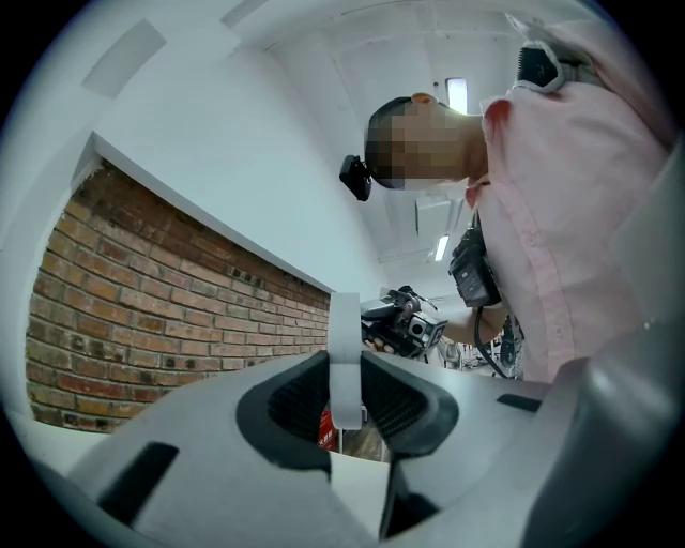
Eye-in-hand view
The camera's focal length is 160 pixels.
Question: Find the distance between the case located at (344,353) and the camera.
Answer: approx. 10.8cm

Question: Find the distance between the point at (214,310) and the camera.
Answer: approx. 53.9cm

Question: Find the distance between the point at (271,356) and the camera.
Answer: approx. 75.6cm

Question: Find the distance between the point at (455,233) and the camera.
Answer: approx. 302.2cm

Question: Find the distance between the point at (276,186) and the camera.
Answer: approx. 77.7cm

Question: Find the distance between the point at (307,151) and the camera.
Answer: approx. 115.5cm

